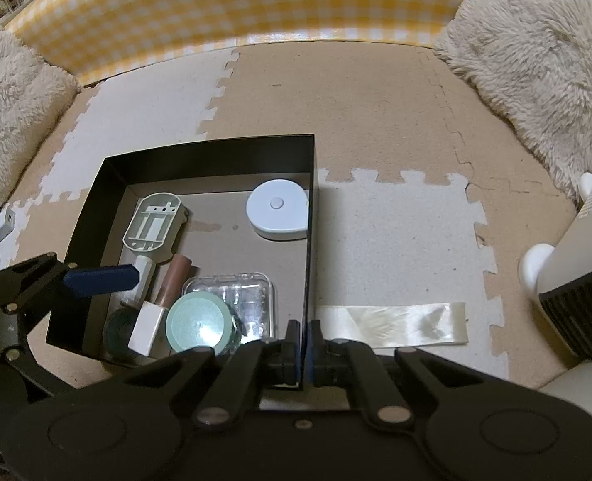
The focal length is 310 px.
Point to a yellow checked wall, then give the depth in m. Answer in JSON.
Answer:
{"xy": [237, 8], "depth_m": 0.369}

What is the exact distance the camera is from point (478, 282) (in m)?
0.225

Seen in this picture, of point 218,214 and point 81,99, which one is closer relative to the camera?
point 218,214

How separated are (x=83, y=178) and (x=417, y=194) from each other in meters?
0.412

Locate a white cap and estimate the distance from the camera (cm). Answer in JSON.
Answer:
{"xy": [148, 329], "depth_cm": 20.3}

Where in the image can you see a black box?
(312, 211)

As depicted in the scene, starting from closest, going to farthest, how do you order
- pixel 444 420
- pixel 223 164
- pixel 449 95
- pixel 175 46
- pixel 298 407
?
pixel 444 420 → pixel 298 407 → pixel 223 164 → pixel 449 95 → pixel 175 46

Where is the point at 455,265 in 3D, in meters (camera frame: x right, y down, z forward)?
(0.134, 0.020, 0.235)

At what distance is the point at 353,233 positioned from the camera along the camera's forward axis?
25.9 cm

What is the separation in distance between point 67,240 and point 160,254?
166mm

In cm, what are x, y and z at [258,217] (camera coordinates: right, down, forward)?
(-3.0, -1.9, 25.2)

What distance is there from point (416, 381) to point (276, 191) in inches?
8.39

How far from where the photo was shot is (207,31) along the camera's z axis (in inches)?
16.37

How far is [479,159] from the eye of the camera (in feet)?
0.925

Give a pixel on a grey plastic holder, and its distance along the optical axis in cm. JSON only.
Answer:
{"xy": [154, 222], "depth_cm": 26.3}

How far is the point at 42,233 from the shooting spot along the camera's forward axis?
31.1 centimetres

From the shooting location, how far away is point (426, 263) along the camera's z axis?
0.238 m

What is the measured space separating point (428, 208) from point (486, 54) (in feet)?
0.777

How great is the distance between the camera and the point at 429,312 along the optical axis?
213 mm

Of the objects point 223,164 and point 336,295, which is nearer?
point 336,295

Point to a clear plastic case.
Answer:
(254, 294)

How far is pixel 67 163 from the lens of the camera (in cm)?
36.7

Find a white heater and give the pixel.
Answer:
(582, 278)
